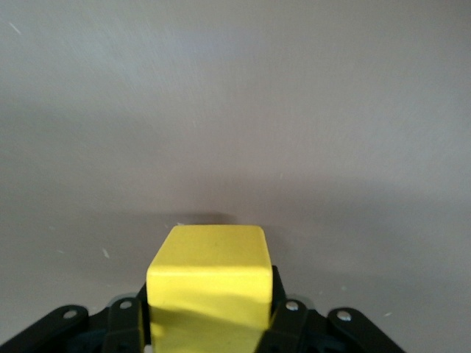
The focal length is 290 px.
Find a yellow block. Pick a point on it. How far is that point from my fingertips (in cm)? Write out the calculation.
Where the fingertips would meet: at (218, 281), depth ≈ 16.4 cm
Yellow block: at (210, 281), depth ≈ 11.5 cm
Forward = object depth - fingertip depth = 11.5 - 16.4 = -4.9 cm
Right of the fingertips ≈ 0.0 cm
Down from the fingertips ≈ -1.8 cm
Straight-line distance = sqrt(forward^2 + right^2 + down^2) = sqrt((-4.9)^2 + 0.0^2 + (-1.8)^2) = 5.2 cm
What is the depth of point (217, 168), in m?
0.174
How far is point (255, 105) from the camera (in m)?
0.167
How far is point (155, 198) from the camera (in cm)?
17.8
